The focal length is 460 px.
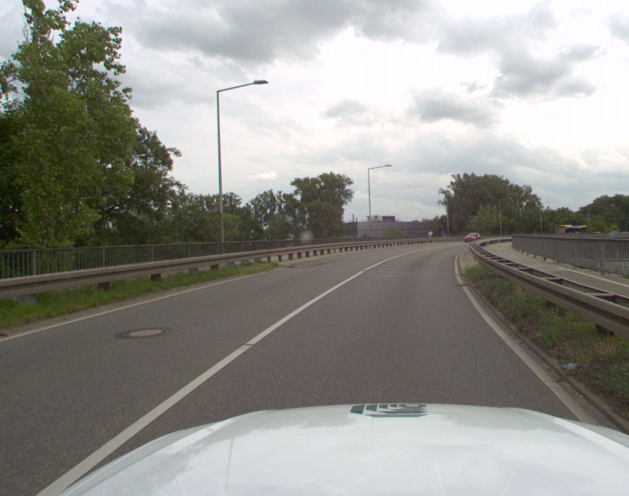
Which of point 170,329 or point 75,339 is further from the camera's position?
point 170,329

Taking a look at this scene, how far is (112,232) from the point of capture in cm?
2636

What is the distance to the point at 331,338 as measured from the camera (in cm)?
682

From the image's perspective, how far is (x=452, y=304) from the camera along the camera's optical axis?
955cm

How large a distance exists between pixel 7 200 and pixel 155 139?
28.6 ft

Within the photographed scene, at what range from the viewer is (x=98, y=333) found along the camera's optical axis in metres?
7.87

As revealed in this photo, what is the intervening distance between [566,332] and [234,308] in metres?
6.26

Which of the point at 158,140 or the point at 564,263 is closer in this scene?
the point at 564,263

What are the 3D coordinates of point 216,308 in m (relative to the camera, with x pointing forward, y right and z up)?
(9.73, -1.86, -1.19)

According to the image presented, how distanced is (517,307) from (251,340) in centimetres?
418

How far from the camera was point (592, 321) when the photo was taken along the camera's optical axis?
4.83 metres

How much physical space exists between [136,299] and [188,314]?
233cm

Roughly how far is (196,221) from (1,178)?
327 inches

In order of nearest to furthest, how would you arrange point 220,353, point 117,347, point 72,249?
point 220,353, point 117,347, point 72,249

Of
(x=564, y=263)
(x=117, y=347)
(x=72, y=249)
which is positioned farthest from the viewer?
(x=564, y=263)

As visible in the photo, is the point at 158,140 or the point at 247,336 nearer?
the point at 247,336

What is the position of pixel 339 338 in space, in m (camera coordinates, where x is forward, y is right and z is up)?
(6.89, 0.41, -1.30)

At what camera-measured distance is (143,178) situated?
68.0 feet

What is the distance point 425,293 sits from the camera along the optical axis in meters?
11.1

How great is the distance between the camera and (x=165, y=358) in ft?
20.1

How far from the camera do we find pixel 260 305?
1016cm

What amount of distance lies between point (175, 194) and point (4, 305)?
13.9 metres

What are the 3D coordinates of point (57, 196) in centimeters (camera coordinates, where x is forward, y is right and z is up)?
(1391, -690, 143)
